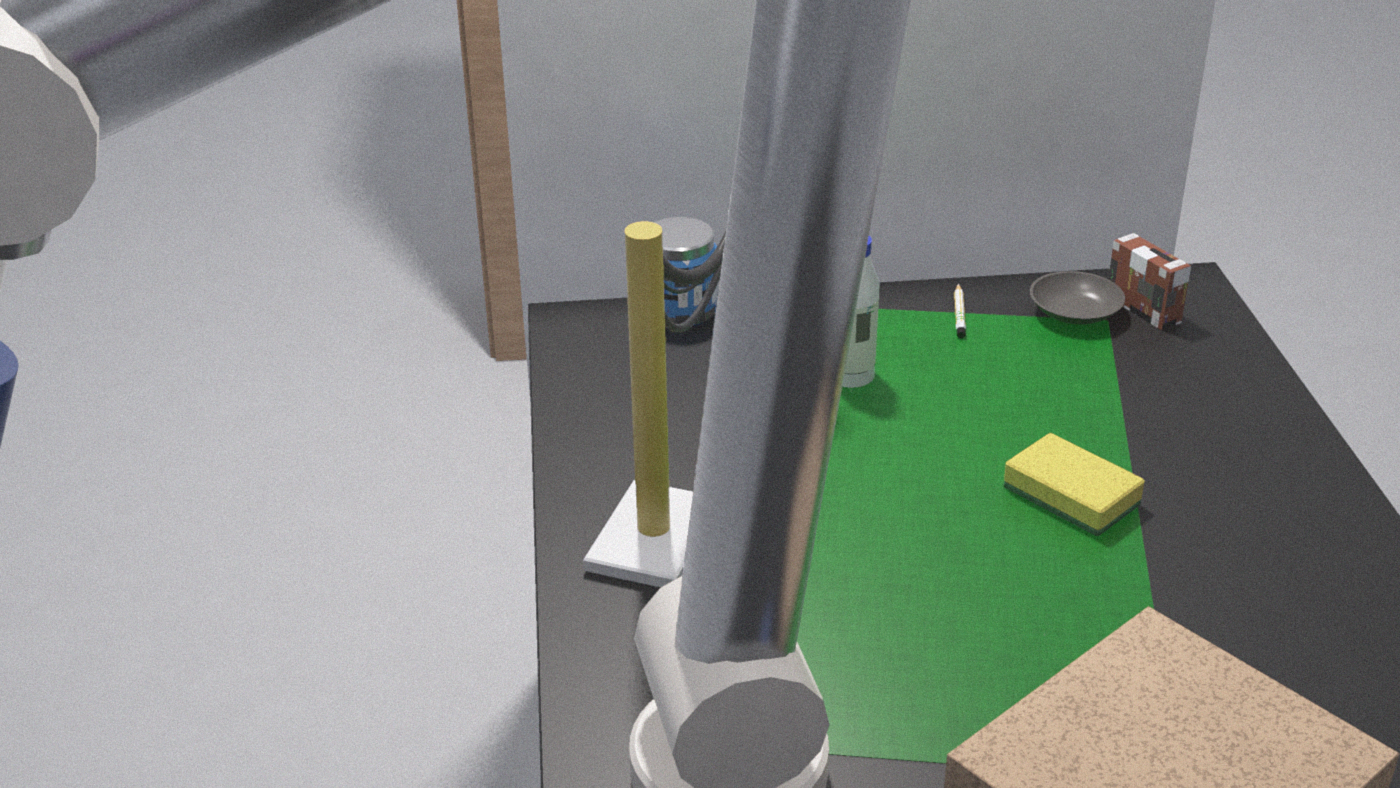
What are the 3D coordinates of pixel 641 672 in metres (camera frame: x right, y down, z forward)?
(-0.045, 0.217, 1.310)

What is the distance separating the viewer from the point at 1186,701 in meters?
1.204

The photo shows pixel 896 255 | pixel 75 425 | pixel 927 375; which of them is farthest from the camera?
pixel 75 425

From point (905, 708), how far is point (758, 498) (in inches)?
12.45

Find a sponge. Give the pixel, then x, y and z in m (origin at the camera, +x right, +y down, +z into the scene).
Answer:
(1074, 484), at (0.324, 0.078, 1.458)

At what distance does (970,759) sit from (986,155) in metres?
0.914

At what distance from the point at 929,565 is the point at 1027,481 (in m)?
0.132

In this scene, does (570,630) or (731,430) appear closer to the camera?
(731,430)

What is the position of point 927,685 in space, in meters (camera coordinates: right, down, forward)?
(0.175, 0.224, 1.293)

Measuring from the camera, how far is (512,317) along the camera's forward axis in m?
2.852

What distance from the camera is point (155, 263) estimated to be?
126.24 inches

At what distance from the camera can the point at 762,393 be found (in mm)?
998

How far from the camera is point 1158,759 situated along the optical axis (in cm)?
115.8

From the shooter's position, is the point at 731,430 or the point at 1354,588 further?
the point at 1354,588

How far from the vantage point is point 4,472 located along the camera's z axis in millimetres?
2647

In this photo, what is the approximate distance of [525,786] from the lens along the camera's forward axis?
2.082 meters

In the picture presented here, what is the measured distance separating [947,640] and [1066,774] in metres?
0.205

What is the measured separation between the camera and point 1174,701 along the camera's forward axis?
1.204 meters

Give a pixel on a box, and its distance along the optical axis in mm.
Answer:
[1150, 280], 1713 mm
